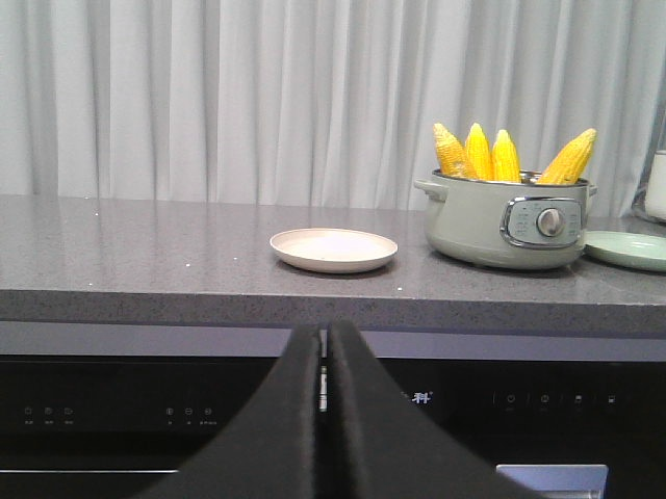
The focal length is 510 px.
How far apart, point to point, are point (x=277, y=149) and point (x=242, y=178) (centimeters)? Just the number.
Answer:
10.7
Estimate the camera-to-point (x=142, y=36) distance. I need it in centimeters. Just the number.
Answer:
115.0
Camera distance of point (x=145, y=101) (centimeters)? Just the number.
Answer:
118.0
